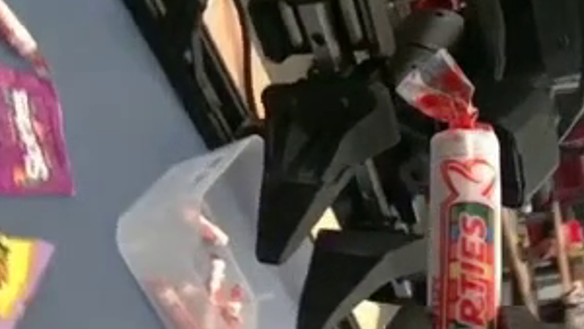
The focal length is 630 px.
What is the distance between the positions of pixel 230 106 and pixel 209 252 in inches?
6.18

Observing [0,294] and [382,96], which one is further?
[0,294]

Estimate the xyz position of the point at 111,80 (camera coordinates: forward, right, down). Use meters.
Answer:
(0.534, -0.137, -0.064)

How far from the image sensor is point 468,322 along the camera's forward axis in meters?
0.094

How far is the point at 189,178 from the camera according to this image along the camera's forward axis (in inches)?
20.12

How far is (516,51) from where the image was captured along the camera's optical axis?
1.003 ft

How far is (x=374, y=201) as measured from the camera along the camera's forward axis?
0.992ft

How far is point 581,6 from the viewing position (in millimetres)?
282

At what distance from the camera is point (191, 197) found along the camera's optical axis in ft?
1.525

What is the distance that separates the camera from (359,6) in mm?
262

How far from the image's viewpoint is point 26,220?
0.430 meters

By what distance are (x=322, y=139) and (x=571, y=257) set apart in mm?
4045

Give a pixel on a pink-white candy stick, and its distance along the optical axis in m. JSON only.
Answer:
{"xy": [462, 250], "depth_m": 0.099}

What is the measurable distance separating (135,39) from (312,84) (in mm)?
338

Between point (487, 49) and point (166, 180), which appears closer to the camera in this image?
point (487, 49)

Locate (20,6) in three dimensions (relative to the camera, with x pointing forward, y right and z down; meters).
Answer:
(0.470, -0.177, -0.103)

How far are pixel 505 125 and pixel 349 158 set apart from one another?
0.230 feet

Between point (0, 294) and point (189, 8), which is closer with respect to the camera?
point (0, 294)
